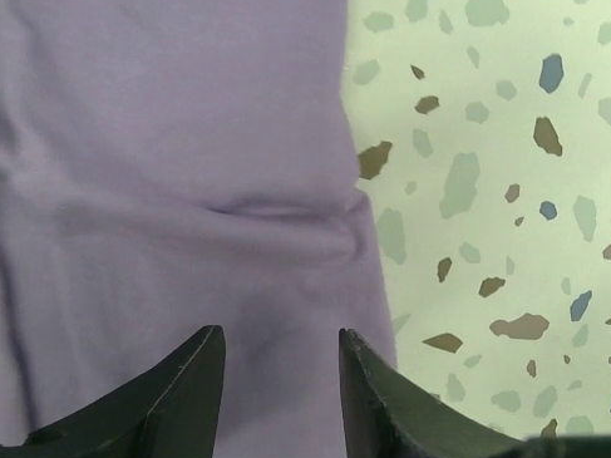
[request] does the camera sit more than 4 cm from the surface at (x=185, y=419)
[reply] yes
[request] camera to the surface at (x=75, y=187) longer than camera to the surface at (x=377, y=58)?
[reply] no
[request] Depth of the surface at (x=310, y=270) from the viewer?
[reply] 17.6 cm
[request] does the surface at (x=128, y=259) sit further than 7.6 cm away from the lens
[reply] yes
